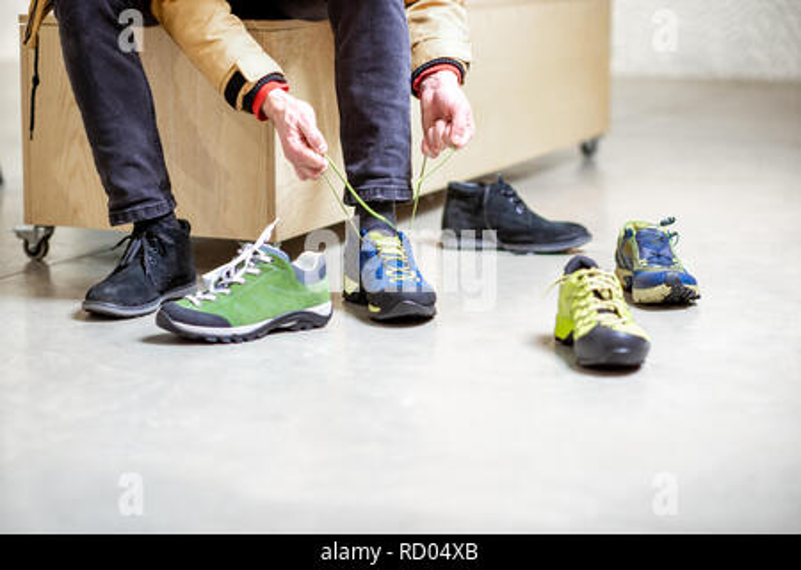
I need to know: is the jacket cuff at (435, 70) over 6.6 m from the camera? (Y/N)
N.
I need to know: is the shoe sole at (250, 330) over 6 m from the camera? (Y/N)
N.
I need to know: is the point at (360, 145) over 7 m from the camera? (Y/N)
N.
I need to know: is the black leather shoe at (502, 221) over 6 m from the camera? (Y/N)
N.
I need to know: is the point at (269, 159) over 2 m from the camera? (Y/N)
Y.
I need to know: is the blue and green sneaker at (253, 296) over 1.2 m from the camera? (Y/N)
Y.
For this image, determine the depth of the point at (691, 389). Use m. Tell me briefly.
2.58 m, roughly.
